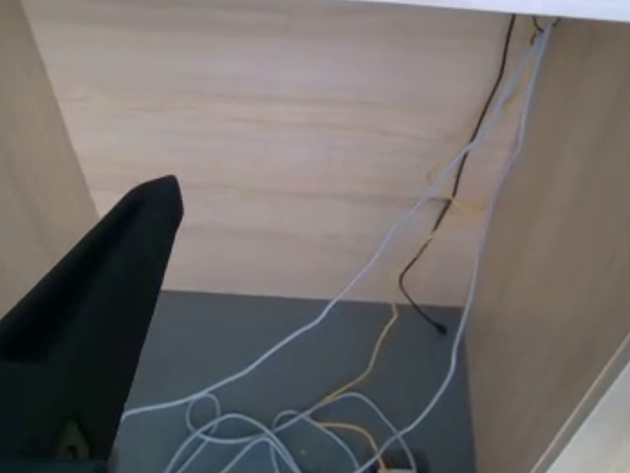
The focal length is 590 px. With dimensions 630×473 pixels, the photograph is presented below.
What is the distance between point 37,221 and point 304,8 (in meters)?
0.499

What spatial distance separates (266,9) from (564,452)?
0.675 meters

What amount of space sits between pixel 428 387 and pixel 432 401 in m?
0.030

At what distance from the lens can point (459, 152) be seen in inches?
36.84

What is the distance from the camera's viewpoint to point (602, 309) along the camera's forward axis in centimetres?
59.1

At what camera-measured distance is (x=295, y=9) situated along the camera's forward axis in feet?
2.593

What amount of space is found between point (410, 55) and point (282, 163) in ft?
0.951

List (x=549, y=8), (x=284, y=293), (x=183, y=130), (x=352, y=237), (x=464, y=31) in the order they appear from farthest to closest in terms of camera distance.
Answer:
(x=284, y=293) → (x=352, y=237) → (x=183, y=130) → (x=464, y=31) → (x=549, y=8)

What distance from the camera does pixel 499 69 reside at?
822 mm

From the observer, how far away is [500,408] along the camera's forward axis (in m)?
0.920

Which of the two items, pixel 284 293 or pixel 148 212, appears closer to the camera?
pixel 148 212

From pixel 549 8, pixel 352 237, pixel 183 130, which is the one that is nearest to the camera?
pixel 549 8

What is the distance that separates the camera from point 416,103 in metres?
0.881

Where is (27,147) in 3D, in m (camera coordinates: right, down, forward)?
(-0.410, -0.127, 0.869)

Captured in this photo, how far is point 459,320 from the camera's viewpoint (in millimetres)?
1211

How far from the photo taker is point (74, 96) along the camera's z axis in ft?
3.045

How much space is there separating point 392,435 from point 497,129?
1.915 feet

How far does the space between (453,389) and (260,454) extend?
0.379 m

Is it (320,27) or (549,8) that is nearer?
(549,8)

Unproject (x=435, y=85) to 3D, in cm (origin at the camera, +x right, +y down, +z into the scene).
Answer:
(17.3, -21.9, 85.3)

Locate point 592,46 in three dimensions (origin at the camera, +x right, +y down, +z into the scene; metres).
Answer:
(0.305, -0.210, 0.625)

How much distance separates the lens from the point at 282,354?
1187mm

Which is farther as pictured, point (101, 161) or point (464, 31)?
point (101, 161)
